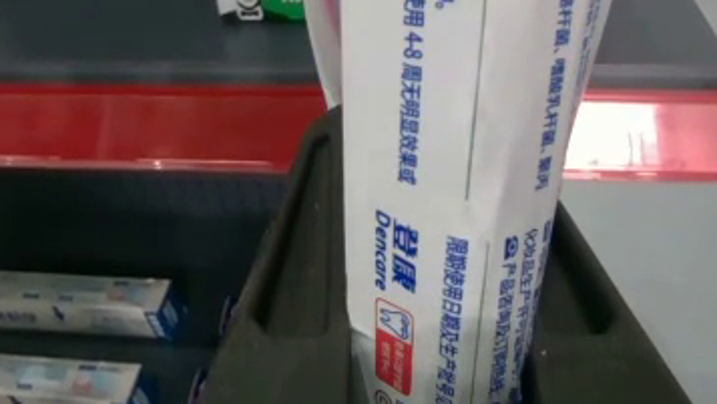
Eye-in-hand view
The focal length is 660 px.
**Question:** How far do you reckon the surface at (153,202) is from the surface at (11,117)?
[A] 502 millimeters
[B] 811 millimeters
**Answer:** A

**Question:** How far do you reckon the surface at (280,151) is from the surface at (55,79)?
[A] 38 millimeters
[B] 66 millimeters
[C] 113 millimeters
[D] 22 millimeters
**Answer:** C

**Question:** How far do you reckon the surface at (278,145) is from the surface at (159,354)?
[A] 447 millimeters
[B] 219 millimeters
**Answer:** A

**Question:** From this vantage point, how far off is the surface at (55,79)?
[A] 143 millimeters
[B] 673 millimeters
[C] 310 millimeters
[D] 66 millimeters
**Answer:** C

**Question:** Which is farther out, the surface at (159,354) or the surface at (278,145)?
[A] the surface at (159,354)
[B] the surface at (278,145)
**Answer:** A

